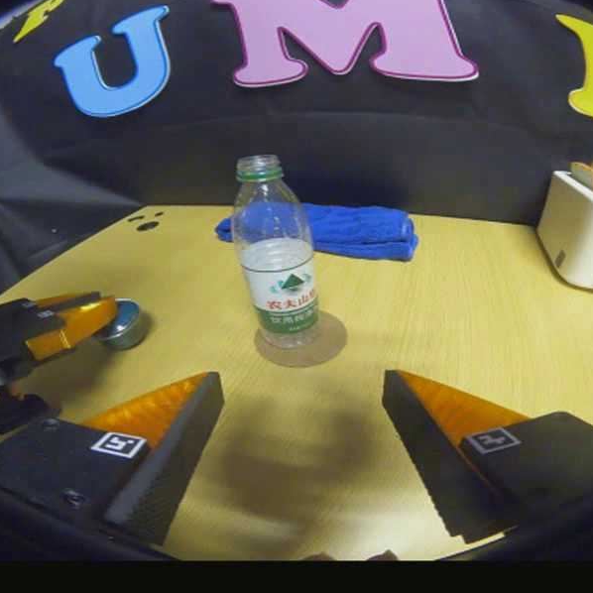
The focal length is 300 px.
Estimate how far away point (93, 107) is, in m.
0.404
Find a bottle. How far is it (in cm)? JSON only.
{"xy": [269, 219], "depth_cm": 21.3}
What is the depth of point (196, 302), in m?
0.363
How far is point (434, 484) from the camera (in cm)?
7.4
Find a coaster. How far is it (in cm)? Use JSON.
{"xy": [308, 355], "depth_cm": 27.0}
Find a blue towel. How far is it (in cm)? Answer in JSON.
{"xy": [361, 241], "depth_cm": 44.0}
